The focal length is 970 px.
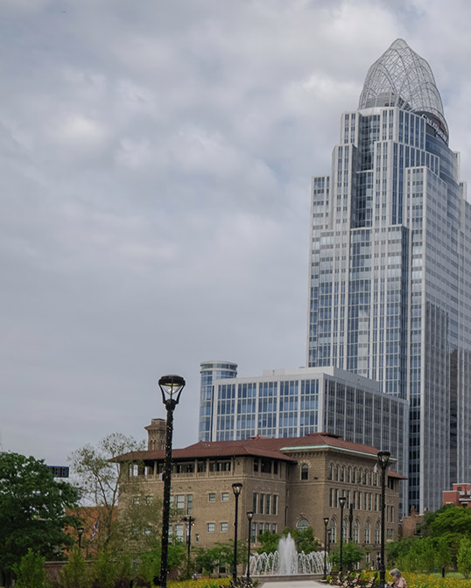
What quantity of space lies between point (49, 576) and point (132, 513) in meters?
17.5

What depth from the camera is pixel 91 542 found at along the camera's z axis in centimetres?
8038

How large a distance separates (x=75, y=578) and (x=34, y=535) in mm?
23755

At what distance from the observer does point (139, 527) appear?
76.0 metres

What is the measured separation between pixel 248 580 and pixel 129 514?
45.0ft

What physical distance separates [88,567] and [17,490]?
20124 mm

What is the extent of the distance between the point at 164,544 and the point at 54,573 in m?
39.0

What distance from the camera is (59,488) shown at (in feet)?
251

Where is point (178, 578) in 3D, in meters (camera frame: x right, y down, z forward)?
(-4.00, 20.10, 70.15)

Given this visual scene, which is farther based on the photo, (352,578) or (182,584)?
(352,578)

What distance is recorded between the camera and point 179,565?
73732mm

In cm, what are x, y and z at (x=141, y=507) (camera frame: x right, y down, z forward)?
(-725, 1659, 7697)

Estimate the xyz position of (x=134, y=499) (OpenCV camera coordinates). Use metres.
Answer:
(-7.93, 16.21, 78.36)

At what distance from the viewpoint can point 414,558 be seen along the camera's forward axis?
205ft

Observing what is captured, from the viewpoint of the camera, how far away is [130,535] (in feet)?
249

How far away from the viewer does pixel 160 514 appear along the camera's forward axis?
7952 cm

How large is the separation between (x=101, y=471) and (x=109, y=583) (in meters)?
23.6

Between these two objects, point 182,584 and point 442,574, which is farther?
point 442,574

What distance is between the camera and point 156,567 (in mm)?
58979

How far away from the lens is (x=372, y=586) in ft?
156
